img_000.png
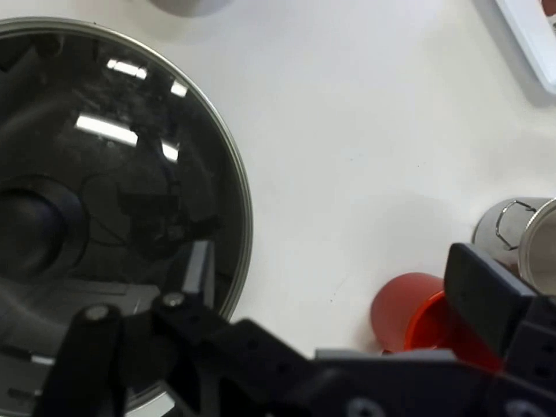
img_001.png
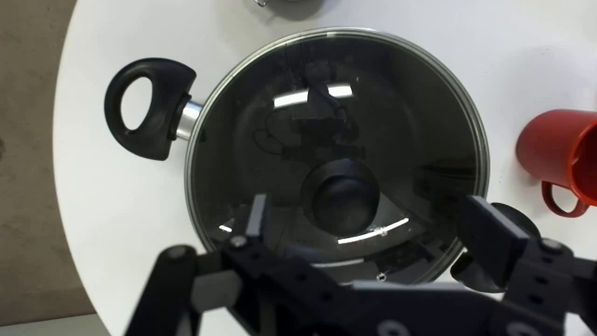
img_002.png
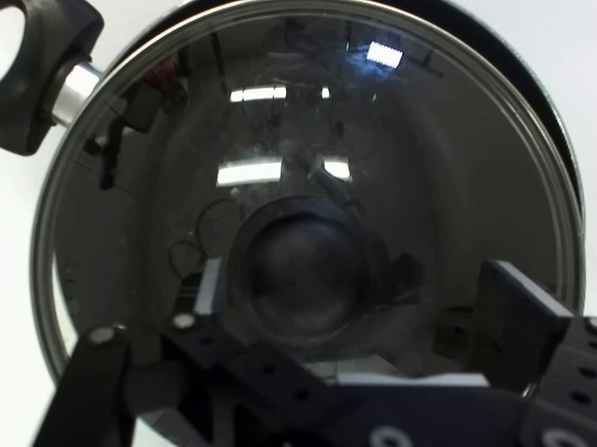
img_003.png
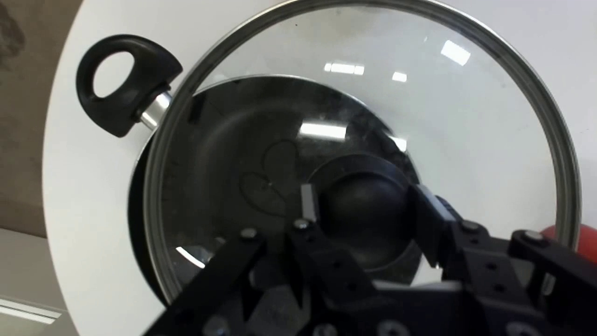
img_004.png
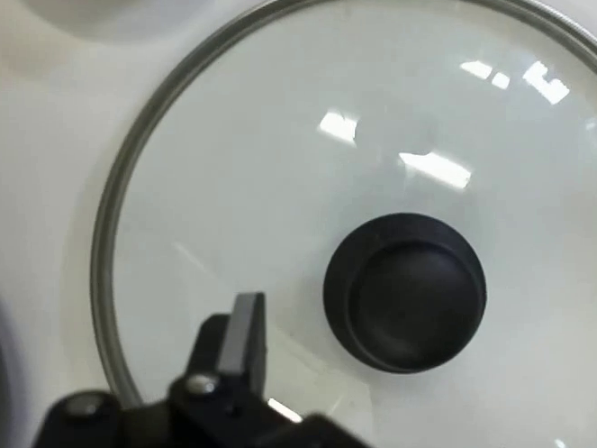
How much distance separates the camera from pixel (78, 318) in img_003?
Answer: 18.0 in
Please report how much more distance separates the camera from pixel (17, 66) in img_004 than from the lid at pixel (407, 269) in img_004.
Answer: 1.8 in
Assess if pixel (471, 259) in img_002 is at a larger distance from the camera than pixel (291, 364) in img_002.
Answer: yes
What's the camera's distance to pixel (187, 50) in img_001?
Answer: 14.3 in
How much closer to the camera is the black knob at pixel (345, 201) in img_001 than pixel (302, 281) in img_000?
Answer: 6.0 in
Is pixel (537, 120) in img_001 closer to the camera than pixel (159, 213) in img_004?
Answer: no
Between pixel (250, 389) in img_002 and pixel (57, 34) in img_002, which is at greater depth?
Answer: pixel (57, 34) in img_002
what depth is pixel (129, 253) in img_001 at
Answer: 16.7 in
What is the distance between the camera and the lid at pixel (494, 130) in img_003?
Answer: 14.2 in
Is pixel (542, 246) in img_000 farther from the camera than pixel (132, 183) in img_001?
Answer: no
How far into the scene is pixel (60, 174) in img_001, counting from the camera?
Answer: 15.6 in
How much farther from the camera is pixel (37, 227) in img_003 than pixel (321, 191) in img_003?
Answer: 41.7 in
